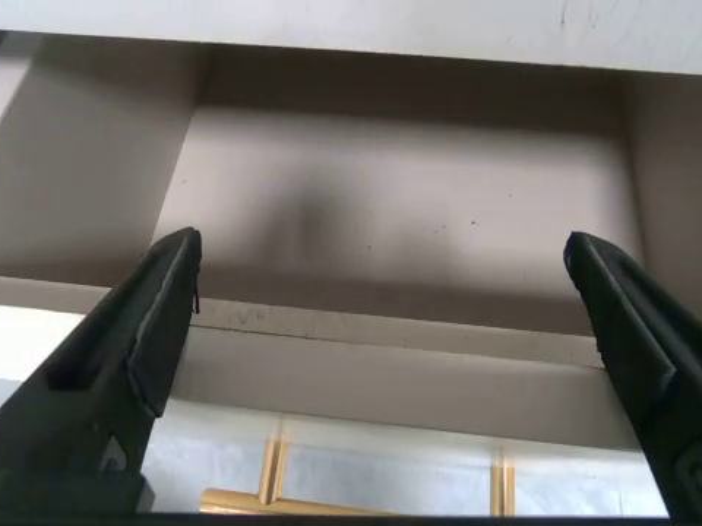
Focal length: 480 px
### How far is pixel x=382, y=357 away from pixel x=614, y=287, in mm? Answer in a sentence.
The actual distance between pixel x=382, y=357 and pixel x=614, y=287 is close to 57 millimeters.

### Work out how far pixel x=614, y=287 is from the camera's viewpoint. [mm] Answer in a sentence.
The picture puts pixel x=614, y=287 at a depth of 107 millimeters.

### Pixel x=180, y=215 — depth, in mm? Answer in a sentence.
Measured from the camera, pixel x=180, y=215 is 335 millimeters away.

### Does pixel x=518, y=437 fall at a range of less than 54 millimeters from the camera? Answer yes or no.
No.

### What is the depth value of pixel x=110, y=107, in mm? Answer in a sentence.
Pixel x=110, y=107 sits 255 millimeters from the camera.

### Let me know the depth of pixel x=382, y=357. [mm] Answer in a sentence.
Pixel x=382, y=357 lies at roughly 124 millimeters from the camera.

